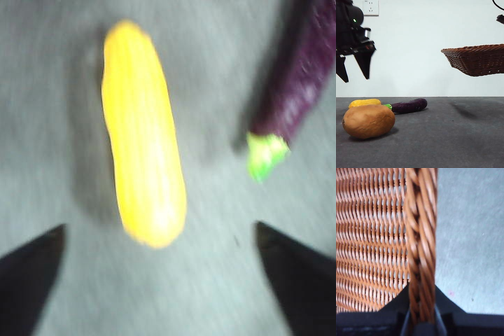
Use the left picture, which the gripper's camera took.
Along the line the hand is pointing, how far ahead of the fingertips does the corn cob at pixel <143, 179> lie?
56 mm or so.
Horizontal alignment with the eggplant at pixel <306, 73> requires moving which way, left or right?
Hmm, right.
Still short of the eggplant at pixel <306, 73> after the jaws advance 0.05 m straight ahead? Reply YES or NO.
YES.
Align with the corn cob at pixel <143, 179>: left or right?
The corn cob at pixel <143, 179>? left.
